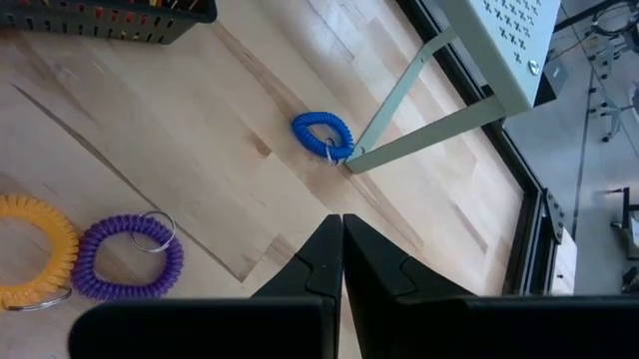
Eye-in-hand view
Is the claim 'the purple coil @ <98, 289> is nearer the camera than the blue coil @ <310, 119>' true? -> Yes.
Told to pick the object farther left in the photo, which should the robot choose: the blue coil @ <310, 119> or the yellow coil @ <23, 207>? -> The yellow coil.
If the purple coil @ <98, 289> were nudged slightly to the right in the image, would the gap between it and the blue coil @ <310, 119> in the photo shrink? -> Yes.
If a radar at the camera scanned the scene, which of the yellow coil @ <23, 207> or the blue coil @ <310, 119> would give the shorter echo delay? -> The yellow coil.
